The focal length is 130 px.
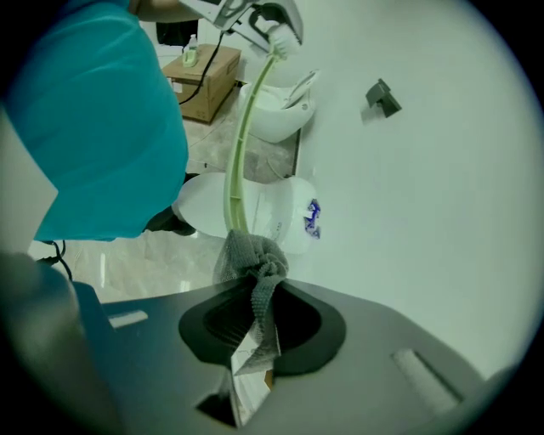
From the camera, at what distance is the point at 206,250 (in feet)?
3.263

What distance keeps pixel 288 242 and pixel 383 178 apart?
0.515m

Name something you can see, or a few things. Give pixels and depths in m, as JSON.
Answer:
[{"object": "grey cloth", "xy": [251, 260], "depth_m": 0.105}]

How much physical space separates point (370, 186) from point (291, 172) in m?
0.921

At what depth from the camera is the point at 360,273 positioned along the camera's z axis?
0.457m

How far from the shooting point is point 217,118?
43.75 inches

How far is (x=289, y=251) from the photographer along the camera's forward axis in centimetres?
57.7

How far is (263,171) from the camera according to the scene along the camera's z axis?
1247 mm

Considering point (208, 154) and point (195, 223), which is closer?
point (195, 223)

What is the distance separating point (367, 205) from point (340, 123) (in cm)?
65.2

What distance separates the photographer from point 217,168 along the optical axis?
1.093 metres

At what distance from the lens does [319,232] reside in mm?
570

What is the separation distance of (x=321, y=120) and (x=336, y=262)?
116.5 centimetres

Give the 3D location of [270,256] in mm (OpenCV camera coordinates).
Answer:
(1, 37, 112)

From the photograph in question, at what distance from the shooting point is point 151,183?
21.0cm

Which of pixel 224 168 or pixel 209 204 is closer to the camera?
pixel 209 204

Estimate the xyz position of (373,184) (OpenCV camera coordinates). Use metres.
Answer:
(0.476, -0.137, 0.489)

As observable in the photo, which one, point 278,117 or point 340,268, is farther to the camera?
point 278,117
